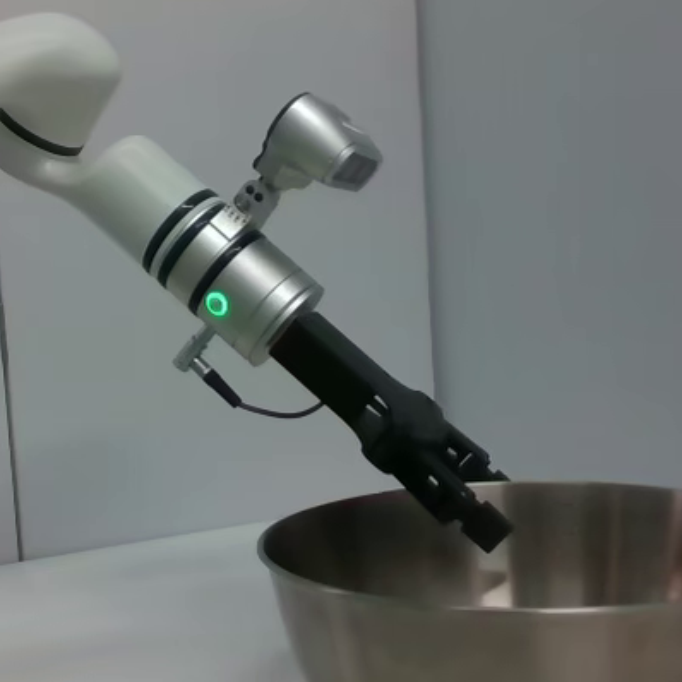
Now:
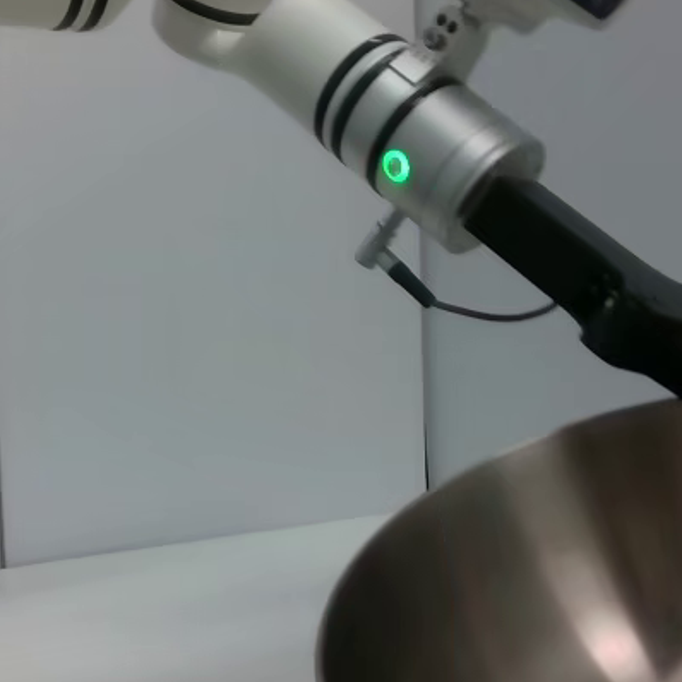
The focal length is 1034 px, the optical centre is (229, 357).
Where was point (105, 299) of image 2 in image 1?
[115, 292]
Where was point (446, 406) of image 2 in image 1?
[456, 391]
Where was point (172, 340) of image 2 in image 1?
[182, 331]
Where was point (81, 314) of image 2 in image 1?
[91, 307]
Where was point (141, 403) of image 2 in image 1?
[153, 395]
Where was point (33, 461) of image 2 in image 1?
[48, 455]
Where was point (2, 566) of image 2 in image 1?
[19, 560]
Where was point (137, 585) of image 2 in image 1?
[155, 574]
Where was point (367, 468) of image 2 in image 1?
hidden
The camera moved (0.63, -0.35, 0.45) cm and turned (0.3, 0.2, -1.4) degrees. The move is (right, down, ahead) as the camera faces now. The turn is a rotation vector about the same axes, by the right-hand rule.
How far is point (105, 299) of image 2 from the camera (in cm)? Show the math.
Match in image 1: (115, 292)
Lens distortion: small
Corrected for the turn = (115, 292) rotated by (-0.3, -0.2, 1.4) degrees = (113, 295)
Parallax in x = 113 − 105 = 8 px, too small to triangulate
Depth ≈ 85.7 cm
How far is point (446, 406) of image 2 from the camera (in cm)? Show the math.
Match in image 1: (456, 391)
Lens distortion: small
Corrected for the turn = (456, 391) rotated by (-0.3, -0.2, 1.4) degrees = (451, 402)
Parallax in x = 451 − 446 = 5 px, too small to triangulate
Depth ≈ 97.6 cm
